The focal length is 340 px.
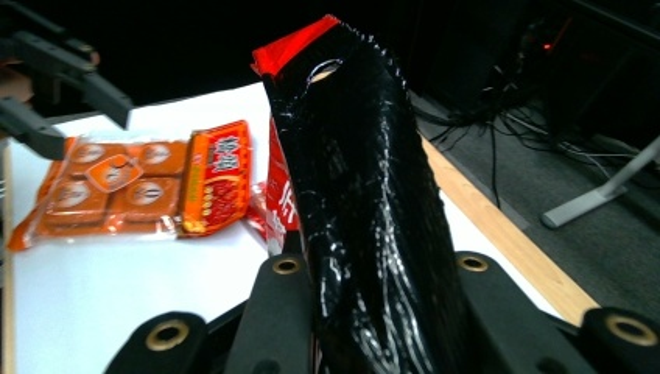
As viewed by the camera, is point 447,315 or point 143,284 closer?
point 447,315

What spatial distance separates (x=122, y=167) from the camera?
421mm

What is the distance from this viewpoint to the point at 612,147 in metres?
1.737

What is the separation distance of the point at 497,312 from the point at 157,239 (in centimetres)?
40.0

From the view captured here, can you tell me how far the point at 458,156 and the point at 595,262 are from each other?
0.665 metres

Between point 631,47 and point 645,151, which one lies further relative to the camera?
point 645,151

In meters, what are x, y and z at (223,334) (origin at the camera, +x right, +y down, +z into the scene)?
(-0.022, 0.030, 0.070)

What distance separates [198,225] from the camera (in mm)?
395

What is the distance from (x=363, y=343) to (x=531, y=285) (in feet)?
1.426

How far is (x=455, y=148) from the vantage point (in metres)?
1.612

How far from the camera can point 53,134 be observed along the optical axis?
0.633 feet

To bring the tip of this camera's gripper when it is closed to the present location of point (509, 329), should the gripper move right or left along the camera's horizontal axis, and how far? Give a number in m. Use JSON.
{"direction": "right", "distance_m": 0.023}

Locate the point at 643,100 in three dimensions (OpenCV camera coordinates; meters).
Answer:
(1.475, -0.405, 1.580)

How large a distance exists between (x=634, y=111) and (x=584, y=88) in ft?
1.563

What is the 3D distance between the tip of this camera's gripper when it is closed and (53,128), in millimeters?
193

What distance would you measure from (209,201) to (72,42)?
21.3 centimetres

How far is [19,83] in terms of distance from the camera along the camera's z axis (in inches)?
9.78

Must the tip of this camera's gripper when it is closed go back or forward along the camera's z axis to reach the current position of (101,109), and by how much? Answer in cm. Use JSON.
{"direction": "forward", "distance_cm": 14.1}

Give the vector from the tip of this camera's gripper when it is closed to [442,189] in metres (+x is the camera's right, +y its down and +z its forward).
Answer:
(0.162, -0.003, 0.397)

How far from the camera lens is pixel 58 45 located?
24.8 cm

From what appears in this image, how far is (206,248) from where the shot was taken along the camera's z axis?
0.389 m

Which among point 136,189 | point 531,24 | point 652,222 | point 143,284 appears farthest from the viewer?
point 531,24

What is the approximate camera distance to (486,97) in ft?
5.500

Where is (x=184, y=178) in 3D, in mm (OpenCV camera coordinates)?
(-186, -11, 433)

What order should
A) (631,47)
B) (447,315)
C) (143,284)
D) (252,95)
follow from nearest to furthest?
1. (447,315)
2. (143,284)
3. (252,95)
4. (631,47)

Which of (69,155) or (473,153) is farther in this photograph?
(473,153)

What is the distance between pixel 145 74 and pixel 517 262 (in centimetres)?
120.7
